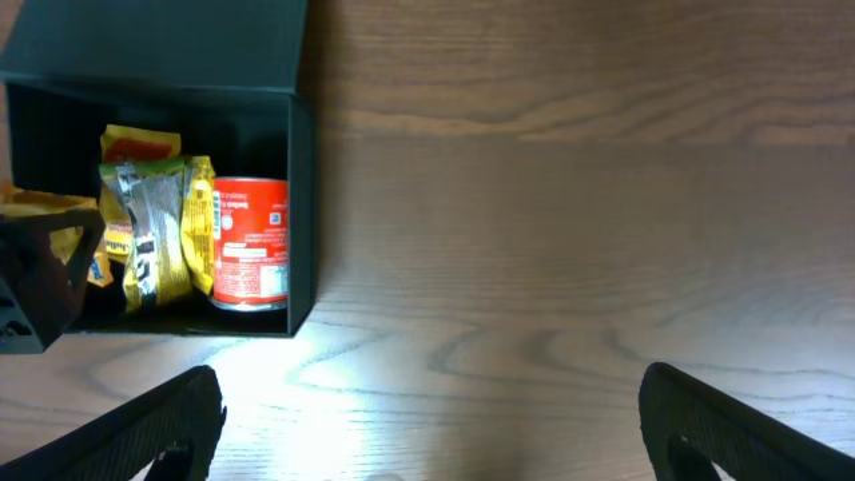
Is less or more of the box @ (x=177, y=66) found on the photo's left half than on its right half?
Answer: more
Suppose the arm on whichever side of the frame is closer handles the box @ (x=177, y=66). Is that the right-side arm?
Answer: no
